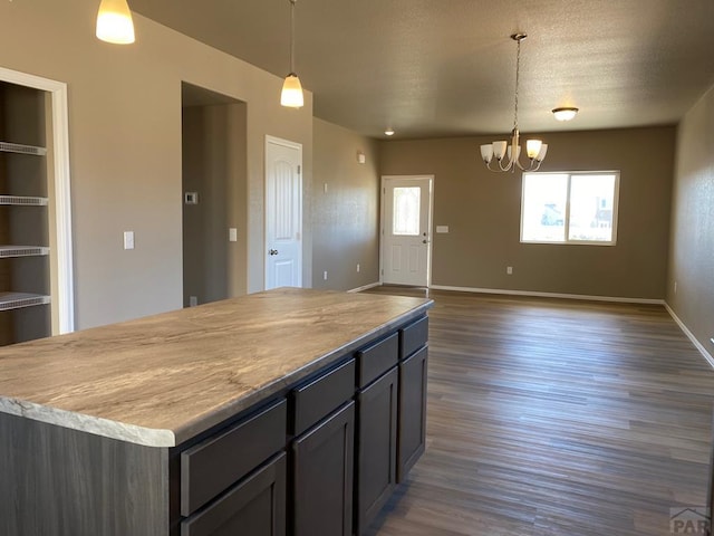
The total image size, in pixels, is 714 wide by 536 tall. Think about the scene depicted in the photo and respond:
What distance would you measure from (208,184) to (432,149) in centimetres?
545

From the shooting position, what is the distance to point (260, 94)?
508 centimetres

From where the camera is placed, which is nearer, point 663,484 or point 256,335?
point 256,335

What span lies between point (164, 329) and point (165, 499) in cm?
94

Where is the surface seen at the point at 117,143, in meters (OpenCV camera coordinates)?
(-1.64, -0.85, 3.61)

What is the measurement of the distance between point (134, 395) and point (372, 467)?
1133 mm

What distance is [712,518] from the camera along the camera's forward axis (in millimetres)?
1589

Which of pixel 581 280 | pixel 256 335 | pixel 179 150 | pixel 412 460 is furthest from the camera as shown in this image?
pixel 581 280

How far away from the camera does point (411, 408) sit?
2453 millimetres

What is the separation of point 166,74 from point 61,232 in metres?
1.51

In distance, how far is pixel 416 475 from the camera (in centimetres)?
273

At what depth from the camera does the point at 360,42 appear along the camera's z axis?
13.9 ft

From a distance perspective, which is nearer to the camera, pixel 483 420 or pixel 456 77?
pixel 483 420

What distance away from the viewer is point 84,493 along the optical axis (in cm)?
119

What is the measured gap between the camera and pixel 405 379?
2350mm

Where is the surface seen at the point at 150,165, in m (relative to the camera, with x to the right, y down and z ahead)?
(-1.53, -0.75, 3.89)

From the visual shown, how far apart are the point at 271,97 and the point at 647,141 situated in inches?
240

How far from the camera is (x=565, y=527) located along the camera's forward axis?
7.52 feet

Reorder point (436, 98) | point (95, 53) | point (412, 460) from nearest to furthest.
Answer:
point (412, 460) → point (95, 53) → point (436, 98)

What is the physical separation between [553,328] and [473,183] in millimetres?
3779

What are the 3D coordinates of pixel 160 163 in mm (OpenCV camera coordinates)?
(-1490, -789, 3984)

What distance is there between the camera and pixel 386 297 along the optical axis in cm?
279
